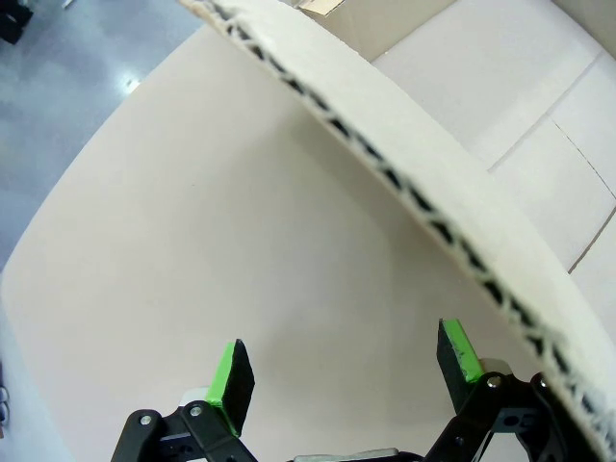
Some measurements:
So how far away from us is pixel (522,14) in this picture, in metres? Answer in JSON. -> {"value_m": 0.232}
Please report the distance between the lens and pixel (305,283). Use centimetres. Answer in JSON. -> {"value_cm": 25.2}
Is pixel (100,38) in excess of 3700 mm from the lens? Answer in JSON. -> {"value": false}
